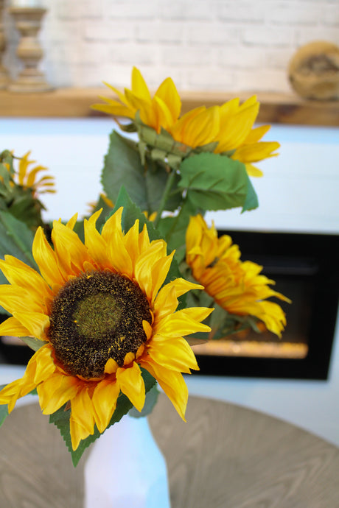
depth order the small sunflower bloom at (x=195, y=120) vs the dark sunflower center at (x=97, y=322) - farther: small sunflower bloom
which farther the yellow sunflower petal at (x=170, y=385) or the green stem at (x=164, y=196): green stem
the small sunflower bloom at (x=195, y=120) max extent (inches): 6
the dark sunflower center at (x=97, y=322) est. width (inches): 3
